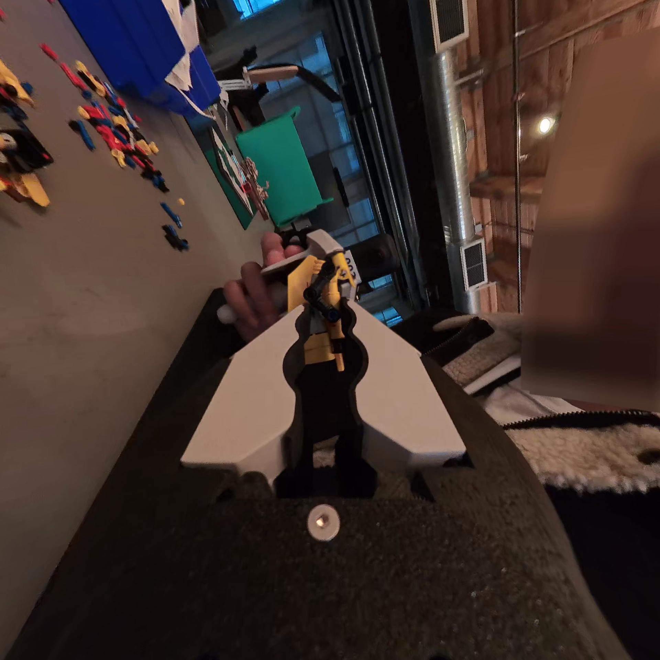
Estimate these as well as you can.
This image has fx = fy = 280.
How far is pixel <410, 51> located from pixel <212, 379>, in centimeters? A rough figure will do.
573
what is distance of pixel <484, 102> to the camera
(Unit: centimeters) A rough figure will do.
345
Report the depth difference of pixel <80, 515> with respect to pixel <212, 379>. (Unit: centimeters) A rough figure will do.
5
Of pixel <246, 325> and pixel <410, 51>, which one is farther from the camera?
pixel <410, 51>
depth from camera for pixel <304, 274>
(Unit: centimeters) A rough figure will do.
16
